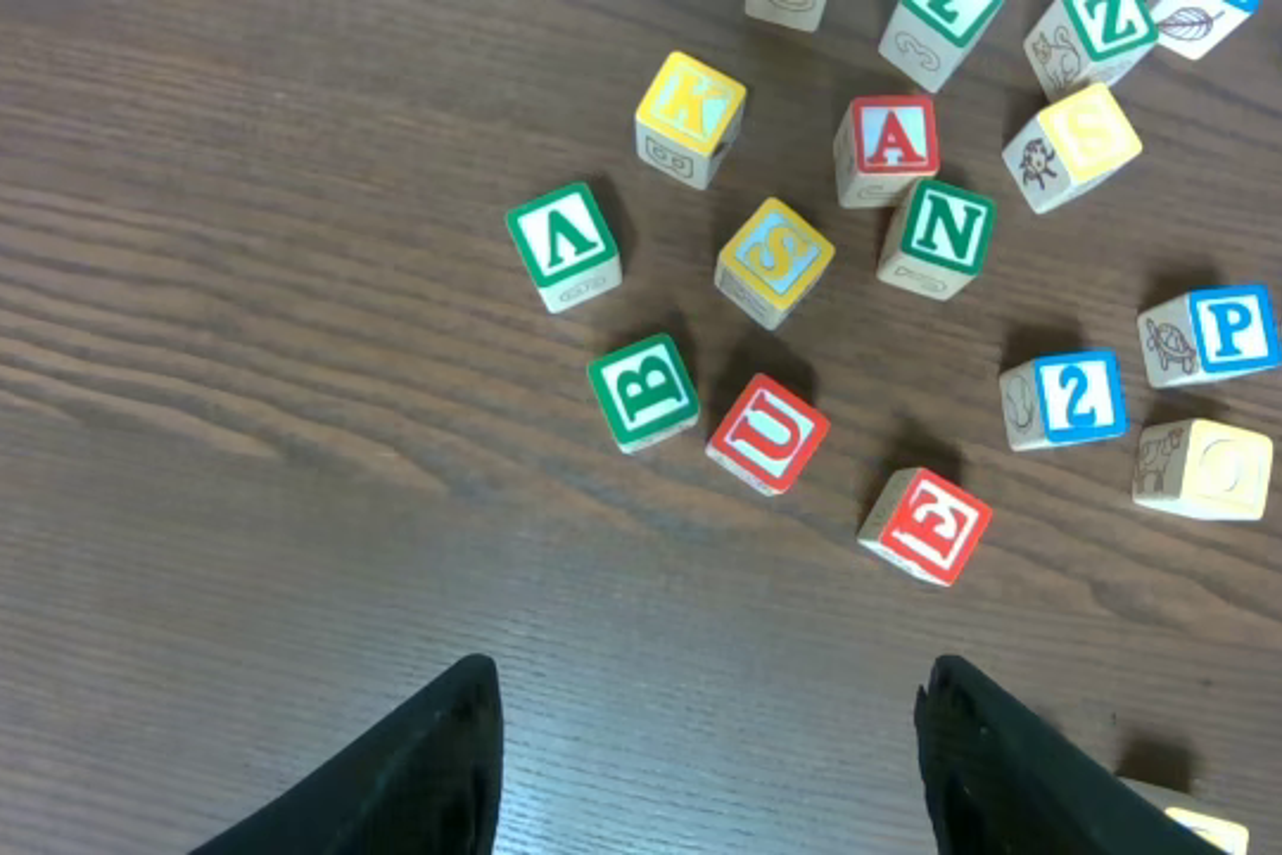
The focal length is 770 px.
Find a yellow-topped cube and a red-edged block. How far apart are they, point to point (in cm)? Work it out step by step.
Yellow-topped cube: at (689, 115), depth ≈ 26.7 cm
Red-edged block: at (775, 428), depth ≈ 25.6 cm
Difference in the image plane ≈ 11.2 cm
Depth difference = 26.7 - 25.6 = 1.1 cm
Straight-line distance = √(difference in the image plane² + depth difference²) = √(11.2² + 1.1²) = 11.3 cm
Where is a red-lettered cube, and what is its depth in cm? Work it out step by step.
Pixel: (927, 521)
Edge pixels: (900, 568), (951, 482)
Size in the image = √((951 - 900)² + (568 - 482)²) = 100 px
Actual size ≈ 3.3 cm
Depth = focal length · actual size / size in the image = 770 · 3.3 / 100 = 25.4 cm
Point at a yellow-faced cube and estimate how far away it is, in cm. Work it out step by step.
Pixel: (779, 252)
Edge pixels: (736, 303), (807, 224)
Size in the image = √((807 - 736)² + (303 - 224)²) = 106 px
Actual size ≈ 3.7 cm
Depth = focal length · actual size / size in the image = 770 · 3.7 / 106 = 26.9 cm
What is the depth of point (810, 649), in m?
0.277
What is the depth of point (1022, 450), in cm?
28.5
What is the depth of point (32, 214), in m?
0.281
